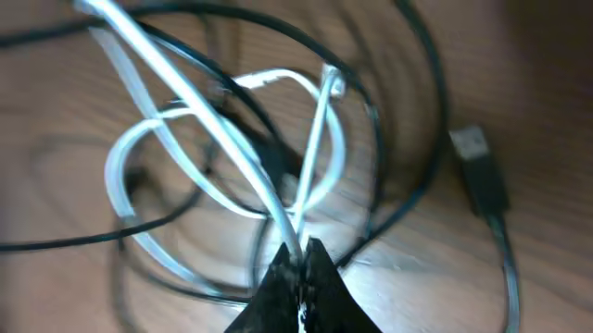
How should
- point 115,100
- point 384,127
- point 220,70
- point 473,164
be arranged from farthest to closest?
point 115,100 → point 220,70 → point 384,127 → point 473,164

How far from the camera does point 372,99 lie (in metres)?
0.152

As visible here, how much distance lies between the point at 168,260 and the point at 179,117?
9.1 centimetres

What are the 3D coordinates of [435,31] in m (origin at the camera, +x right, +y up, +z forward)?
(0.068, 0.064, 0.143)

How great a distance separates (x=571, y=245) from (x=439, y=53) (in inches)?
3.99

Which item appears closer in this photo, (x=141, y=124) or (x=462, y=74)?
(x=462, y=74)

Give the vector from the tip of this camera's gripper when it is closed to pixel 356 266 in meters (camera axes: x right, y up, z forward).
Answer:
(0.032, -0.018, 0.060)

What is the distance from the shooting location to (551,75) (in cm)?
12.9

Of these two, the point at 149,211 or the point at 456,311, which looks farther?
the point at 149,211

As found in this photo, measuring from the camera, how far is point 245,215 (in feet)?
0.571

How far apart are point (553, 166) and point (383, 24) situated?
0.100 m

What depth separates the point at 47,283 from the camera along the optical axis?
226 millimetres

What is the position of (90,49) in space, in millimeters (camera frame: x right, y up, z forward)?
(-144, 82, 211)

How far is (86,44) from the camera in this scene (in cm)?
21.2

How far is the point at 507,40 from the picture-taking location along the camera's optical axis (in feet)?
0.439

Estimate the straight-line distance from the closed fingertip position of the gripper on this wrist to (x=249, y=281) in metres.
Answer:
0.089

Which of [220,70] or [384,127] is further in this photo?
[220,70]

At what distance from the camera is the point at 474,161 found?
13.0cm

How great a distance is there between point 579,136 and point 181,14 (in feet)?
0.714

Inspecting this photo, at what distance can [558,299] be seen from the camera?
128mm

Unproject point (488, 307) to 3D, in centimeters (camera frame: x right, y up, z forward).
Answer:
(8.9, -6.5, 13.6)

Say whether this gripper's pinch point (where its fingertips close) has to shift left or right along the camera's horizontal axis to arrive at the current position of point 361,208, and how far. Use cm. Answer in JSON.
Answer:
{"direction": "right", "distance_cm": 3.5}

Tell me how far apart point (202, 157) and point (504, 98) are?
0.160 meters

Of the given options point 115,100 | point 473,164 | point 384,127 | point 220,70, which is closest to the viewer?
point 473,164

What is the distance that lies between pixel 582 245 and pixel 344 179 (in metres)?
0.103

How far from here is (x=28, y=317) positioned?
23.2 cm

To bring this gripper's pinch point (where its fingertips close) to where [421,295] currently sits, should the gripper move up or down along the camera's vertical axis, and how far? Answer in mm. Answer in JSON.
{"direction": "down", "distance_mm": 28}
